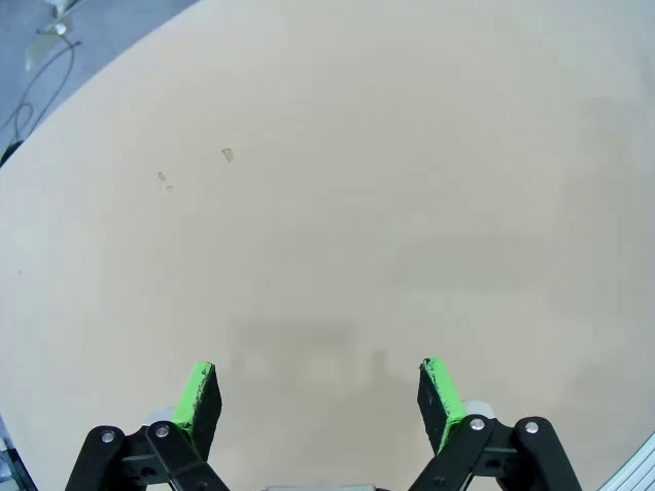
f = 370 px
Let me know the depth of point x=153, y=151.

Approximately 11.6 in

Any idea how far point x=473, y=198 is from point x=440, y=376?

Approximately 6.9 in

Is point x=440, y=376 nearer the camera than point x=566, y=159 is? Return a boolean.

True

